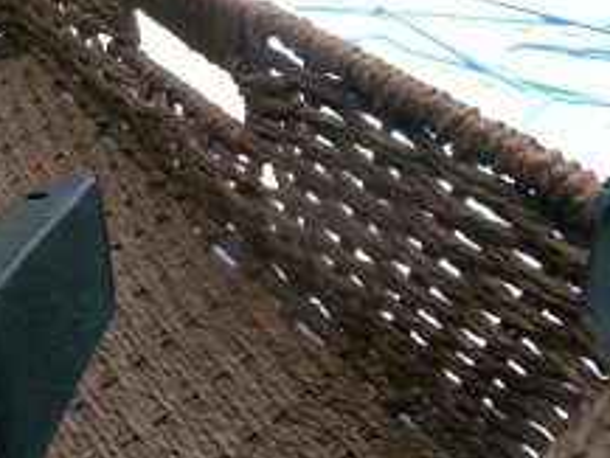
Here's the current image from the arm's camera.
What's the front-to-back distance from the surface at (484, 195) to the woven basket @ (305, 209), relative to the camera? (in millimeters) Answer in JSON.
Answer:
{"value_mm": 58}
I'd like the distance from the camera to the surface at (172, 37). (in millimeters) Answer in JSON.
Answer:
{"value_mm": 229}
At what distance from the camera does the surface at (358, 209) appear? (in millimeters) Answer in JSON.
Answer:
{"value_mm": 184}
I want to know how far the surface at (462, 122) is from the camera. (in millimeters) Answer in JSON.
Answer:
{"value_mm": 143}
